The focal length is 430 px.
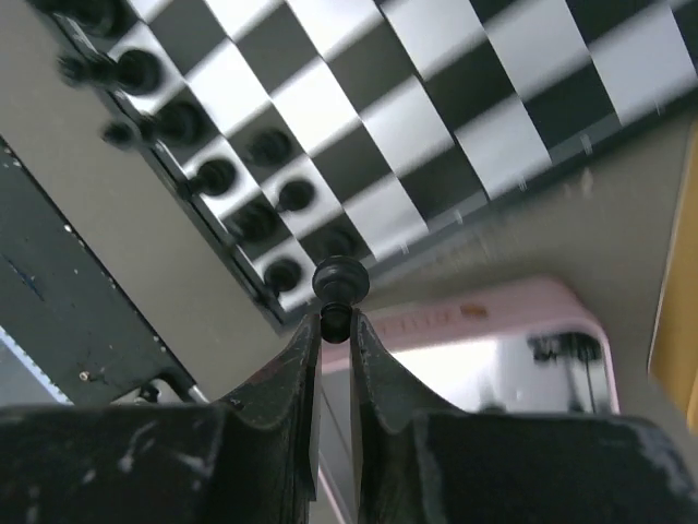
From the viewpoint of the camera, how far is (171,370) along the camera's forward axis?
0.339 meters

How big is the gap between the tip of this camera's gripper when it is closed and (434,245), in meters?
0.115

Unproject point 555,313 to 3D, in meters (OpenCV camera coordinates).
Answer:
(0.108, 0.025, 0.222)

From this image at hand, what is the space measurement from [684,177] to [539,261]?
0.086 m

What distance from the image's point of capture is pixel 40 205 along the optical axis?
303mm

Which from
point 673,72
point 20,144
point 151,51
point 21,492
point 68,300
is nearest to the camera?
point 21,492

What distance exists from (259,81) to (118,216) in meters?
0.147

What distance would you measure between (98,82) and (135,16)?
0.052 m

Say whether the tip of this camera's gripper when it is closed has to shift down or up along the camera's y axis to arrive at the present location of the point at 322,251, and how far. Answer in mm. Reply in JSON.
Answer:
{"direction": "up", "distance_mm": 29}

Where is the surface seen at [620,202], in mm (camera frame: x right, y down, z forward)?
(154, -36, 241)

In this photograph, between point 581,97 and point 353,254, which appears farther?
point 353,254

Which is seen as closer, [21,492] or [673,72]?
[21,492]

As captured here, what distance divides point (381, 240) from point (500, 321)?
8.0 cm

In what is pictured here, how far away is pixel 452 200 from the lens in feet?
0.772

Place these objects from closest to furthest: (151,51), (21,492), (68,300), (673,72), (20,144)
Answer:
(21,492) → (673,72) → (151,51) → (20,144) → (68,300)

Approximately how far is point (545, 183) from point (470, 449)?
0.222 metres

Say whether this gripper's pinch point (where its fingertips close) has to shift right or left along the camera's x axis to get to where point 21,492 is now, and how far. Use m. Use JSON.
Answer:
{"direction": "left", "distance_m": 0.019}

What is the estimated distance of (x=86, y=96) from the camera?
268mm

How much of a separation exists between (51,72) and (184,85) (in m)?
0.104

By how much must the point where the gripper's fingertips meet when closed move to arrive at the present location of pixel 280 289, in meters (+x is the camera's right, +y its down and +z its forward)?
(-0.037, -0.006, 0.107)

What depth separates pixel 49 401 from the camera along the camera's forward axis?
36.9 centimetres

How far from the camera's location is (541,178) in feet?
0.734

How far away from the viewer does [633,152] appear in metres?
0.230

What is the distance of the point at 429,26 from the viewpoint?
0.676ft

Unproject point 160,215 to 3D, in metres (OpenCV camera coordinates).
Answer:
(-0.129, -0.034, 0.291)

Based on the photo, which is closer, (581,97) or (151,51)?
(581,97)

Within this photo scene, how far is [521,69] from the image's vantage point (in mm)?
206
